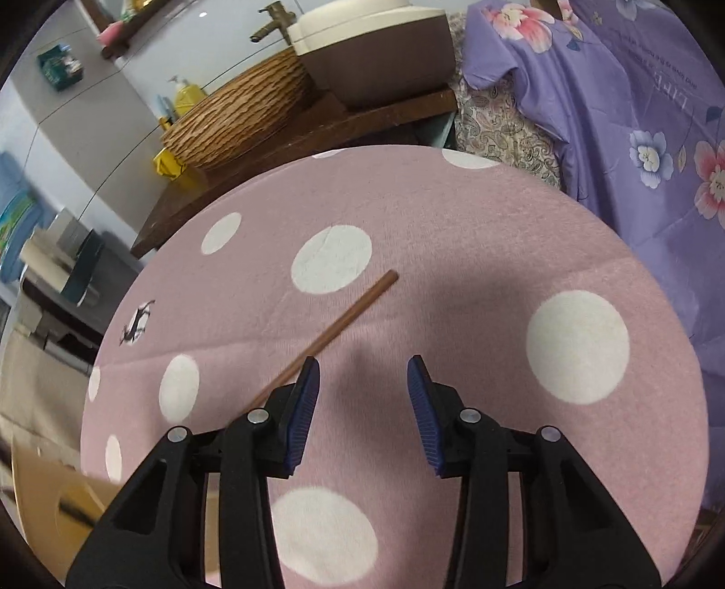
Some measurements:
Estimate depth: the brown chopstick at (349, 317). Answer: ~18.3 centimetres.
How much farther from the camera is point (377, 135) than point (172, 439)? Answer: ~34.1 centimetres.
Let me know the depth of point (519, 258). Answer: ~15.9 centimetres.
